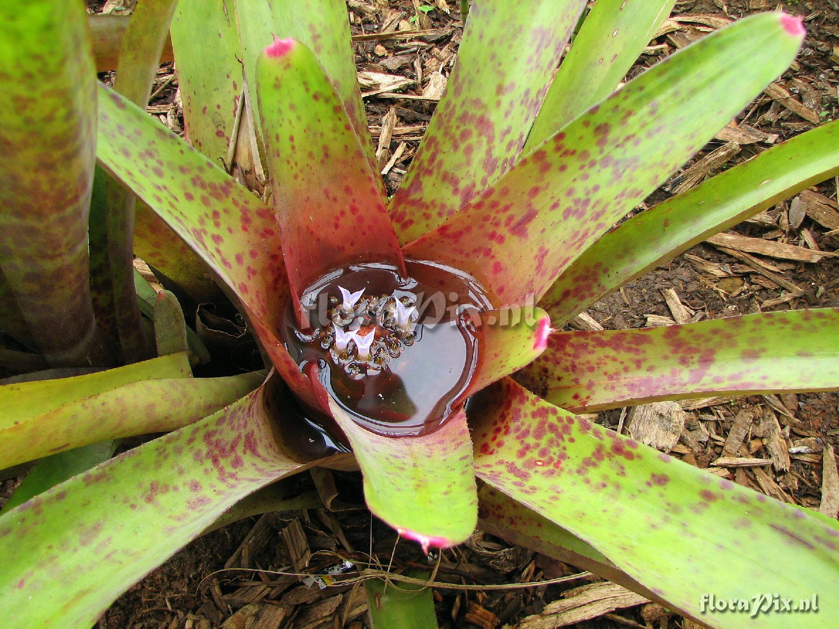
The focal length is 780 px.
**Which sits further from the lens, the spot at (648, 243) or the spot at (694, 500)?**
spot at (648, 243)

**Which sits further from the lens, the water in plant cup at pixel (389, 344) or the spot at (689, 80)?**
water in plant cup at pixel (389, 344)

**From the camera, how far is the red-spotted leaf at pixel (606, 161), in mm?**
333

**What's the depth of the spot at (595, 187) in this frame, in mm?**
336

**If you measured straight from the red-spotted leaf at pixel (606, 161) to the spot at (595, 187) with a ruler, what would you get, in mm?**
12

**Now find how far the water in plant cup at pixel (389, 344) is from the spot at (694, 500). Answer in mm.**
154

